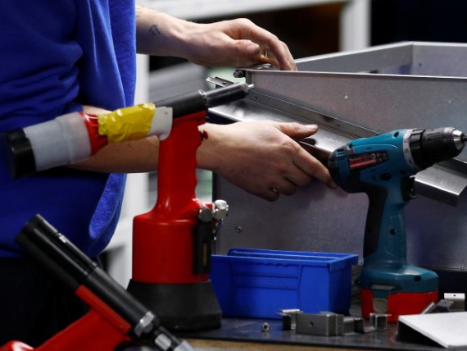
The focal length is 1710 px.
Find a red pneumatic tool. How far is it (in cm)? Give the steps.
Position in the image: (174, 207)
Edges: (103, 116), (219, 325)
Size in pixels = sqrt((219 - 103)**2 + (325 - 116)**2) = 239 px
Actual size ~ 28.5 cm
Distance from the camera = focal length * actual size / size in pixels = 1710 * 28.5 / 239 = 203.9 cm
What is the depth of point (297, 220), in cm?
232.9
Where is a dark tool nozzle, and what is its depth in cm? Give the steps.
Position in the image: (204, 99)
Edges: (156, 106), (251, 87)
Size in pixels = sqrt((251 - 156)**2 + (106 - 87)**2) = 97 px
Actual size ~ 11.6 cm
Distance from the camera = focal length * actual size / size in pixels = 1710 * 11.6 / 97 = 204.5 cm
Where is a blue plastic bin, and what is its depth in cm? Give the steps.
Position in the image: (282, 281)
Edges: (211, 281), (351, 281)
Size in pixels = 351 - 211 = 140 px
Actual size ~ 17.6 cm
Distance from the camera = focal length * actual size / size in pixels = 1710 * 17.6 / 140 = 215.0 cm
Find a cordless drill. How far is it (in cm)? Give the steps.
Position in the image: (387, 205)
Edges: (387, 320), (402, 129)
Size in pixels = sqrt((402 - 387)**2 + (320 - 129)**2) = 192 px
Actual size ~ 24.1 cm
Distance from the camera = focal length * actual size / size in pixels = 1710 * 24.1 / 192 = 214.6 cm
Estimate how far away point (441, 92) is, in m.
2.227
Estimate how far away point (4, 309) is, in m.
2.138
